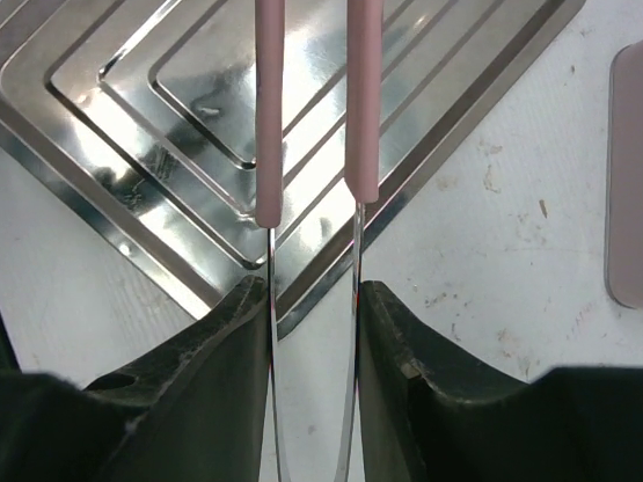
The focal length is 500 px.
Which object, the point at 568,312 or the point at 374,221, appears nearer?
the point at 374,221

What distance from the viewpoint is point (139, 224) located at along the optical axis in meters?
0.308

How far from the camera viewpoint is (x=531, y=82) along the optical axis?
0.334 metres

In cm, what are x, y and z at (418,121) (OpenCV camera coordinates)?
(6.3, -7.8, 32.5)

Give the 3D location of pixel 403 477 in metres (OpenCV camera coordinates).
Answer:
(0.010, 0.028, 0.060)

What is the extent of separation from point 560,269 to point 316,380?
0.583ft

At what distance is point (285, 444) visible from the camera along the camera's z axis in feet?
1.044

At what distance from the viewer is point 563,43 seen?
336mm

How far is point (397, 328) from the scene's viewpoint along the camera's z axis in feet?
0.329

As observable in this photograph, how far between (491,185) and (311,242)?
12.6cm

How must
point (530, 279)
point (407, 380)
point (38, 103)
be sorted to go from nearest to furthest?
point (407, 380) → point (38, 103) → point (530, 279)

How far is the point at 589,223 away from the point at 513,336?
93mm

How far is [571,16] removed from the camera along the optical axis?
32.5 centimetres

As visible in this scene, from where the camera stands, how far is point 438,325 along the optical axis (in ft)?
1.076

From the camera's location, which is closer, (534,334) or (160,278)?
(160,278)

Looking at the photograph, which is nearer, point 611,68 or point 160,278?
point 160,278

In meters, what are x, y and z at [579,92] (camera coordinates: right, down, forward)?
(0.176, -0.102, 0.337)

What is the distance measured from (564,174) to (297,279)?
0.193m

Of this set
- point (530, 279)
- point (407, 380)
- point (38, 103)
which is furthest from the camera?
point (530, 279)

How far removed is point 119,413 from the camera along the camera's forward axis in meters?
0.039

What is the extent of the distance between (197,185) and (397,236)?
13.1cm

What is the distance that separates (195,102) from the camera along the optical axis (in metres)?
0.312

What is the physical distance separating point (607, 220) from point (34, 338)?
1.233 ft
